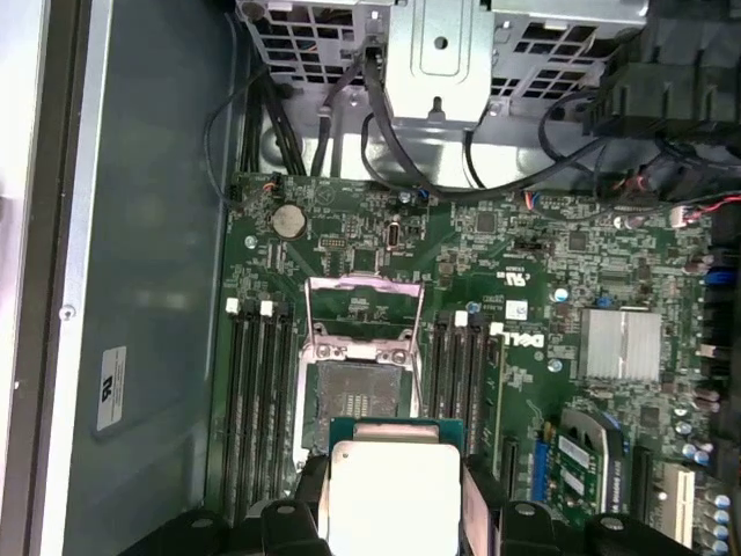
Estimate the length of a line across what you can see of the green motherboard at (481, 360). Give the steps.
Actual size ≈ 30.2 cm
Edge pixels: (215, 346), (698, 372)
Size in pixels = √((698 − 215)² + (372 − 346)²) = 484 px
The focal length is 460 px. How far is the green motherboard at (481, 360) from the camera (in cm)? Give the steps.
Distance from the camera = focal length × actual size ÷ size in pixels = 460 × 30.2 ÷ 484 = 28.7 cm
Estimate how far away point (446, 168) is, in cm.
30.4
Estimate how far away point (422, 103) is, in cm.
20.9
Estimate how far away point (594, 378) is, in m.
0.284
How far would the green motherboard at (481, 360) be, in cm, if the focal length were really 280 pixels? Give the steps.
Distance from the camera = focal length × actual size ÷ size in pixels = 280 × 30.2 ÷ 484 = 17.5 cm
